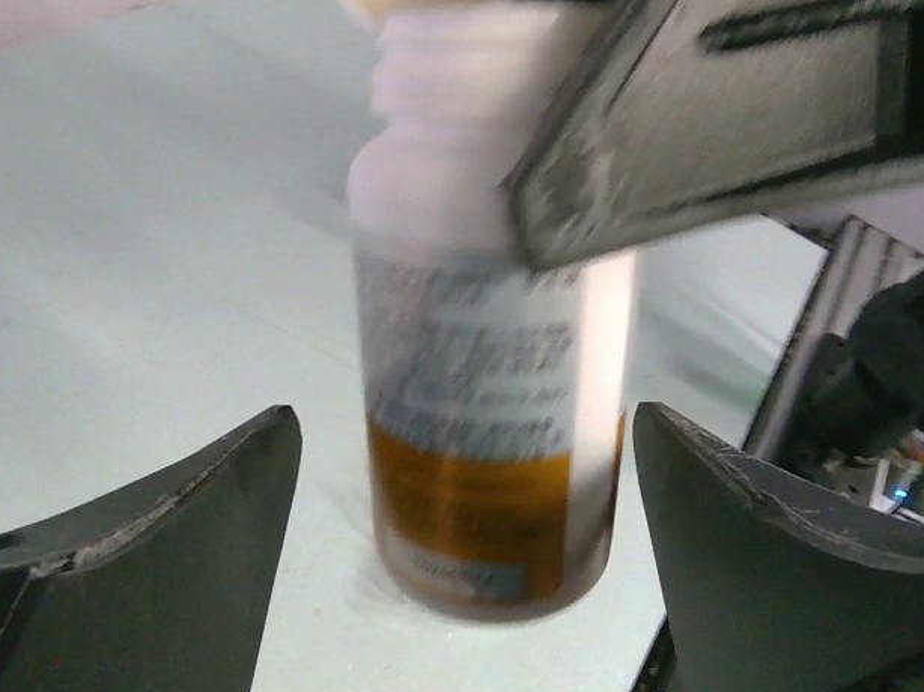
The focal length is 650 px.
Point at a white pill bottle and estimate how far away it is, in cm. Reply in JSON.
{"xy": [492, 340], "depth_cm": 9.4}
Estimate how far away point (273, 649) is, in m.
0.322
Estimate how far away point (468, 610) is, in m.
0.112
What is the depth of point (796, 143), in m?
0.092
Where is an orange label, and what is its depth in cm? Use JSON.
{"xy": [474, 510], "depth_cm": 10.4}
